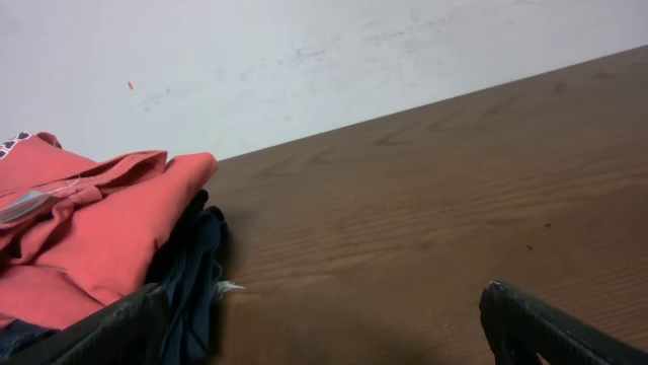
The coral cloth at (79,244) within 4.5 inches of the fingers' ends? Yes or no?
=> no
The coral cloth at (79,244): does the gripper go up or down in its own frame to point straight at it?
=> down
